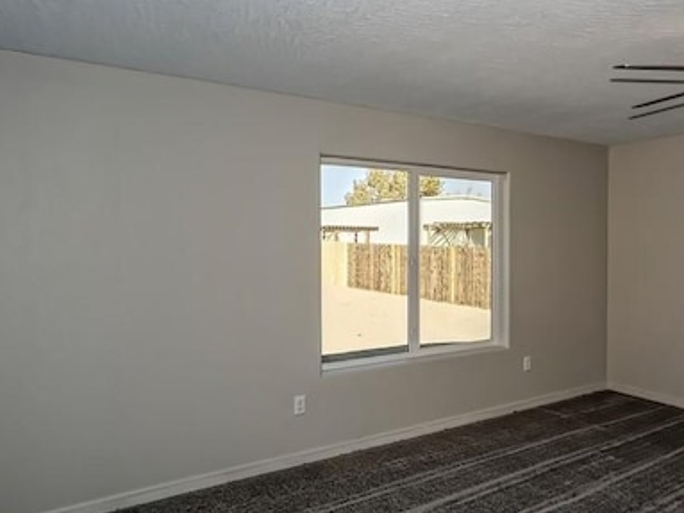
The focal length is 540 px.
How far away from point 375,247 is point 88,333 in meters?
2.03

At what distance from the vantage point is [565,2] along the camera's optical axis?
2.16m

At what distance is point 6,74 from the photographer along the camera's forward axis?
9.03 ft

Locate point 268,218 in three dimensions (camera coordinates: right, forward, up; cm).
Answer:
(-45, 343, 23)

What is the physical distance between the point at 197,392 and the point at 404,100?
2261 mm

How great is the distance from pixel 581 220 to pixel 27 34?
4450 millimetres

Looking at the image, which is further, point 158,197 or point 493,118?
point 493,118

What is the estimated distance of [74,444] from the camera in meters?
2.85

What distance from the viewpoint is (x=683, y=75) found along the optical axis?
3.01 meters

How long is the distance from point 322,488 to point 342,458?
0.47m

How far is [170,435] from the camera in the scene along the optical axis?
10.2 feet

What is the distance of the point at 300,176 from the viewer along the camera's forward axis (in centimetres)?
355

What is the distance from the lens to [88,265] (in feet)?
9.55

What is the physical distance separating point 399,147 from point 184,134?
1.53 m

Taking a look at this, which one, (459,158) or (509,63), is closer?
(509,63)

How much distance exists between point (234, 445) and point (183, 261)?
3.82 feet

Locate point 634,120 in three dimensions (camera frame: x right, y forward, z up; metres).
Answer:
(2.25, 4.08, 1.03)

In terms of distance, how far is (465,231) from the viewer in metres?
4.49

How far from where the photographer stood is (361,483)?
319cm

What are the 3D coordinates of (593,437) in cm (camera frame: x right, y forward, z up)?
(188, 386, -135)

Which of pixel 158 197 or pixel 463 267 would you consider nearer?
pixel 158 197
